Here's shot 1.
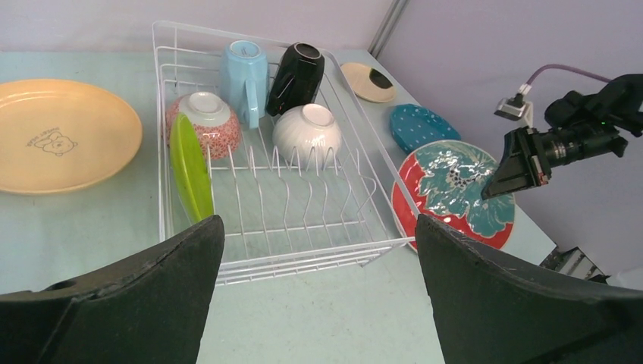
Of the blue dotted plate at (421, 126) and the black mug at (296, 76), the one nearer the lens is the black mug.
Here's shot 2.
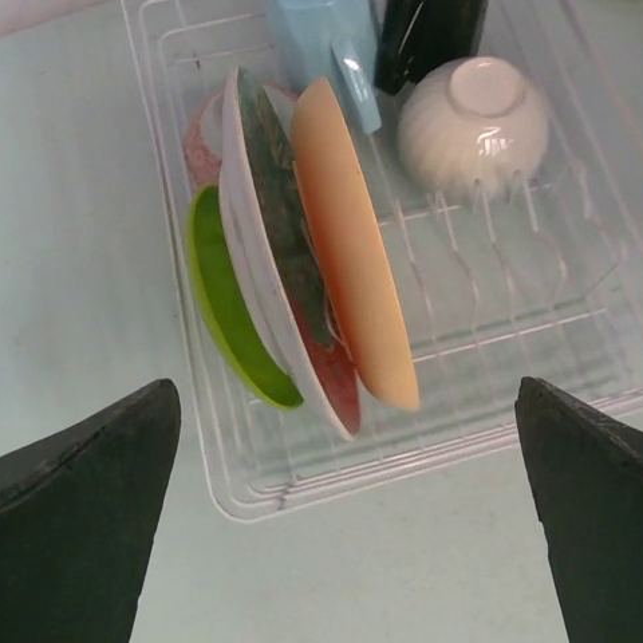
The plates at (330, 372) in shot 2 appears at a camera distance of 269 mm.
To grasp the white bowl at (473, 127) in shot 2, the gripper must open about 110 mm.
